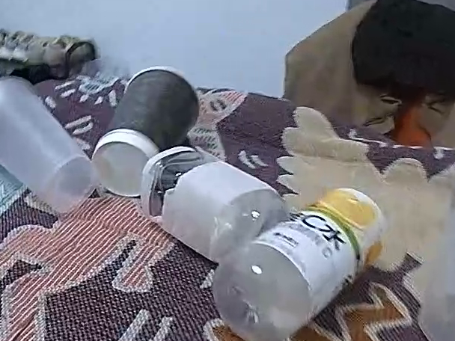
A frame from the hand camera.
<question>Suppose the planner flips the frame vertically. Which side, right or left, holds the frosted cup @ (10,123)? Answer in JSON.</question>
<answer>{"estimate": "left"}</answer>
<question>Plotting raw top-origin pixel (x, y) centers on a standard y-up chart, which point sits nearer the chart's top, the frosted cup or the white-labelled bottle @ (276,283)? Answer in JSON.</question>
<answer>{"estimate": "the white-labelled bottle"}</answer>
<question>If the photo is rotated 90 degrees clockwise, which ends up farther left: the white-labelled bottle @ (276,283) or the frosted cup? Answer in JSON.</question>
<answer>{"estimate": "the white-labelled bottle"}</answer>
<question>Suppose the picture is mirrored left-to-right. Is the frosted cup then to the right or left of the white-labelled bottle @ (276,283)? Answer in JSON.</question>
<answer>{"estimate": "right"}</answer>
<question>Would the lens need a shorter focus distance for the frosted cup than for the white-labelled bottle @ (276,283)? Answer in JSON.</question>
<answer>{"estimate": "no"}</answer>
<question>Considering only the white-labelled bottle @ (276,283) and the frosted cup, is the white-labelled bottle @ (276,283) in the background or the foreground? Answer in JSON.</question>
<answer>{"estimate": "the foreground"}</answer>
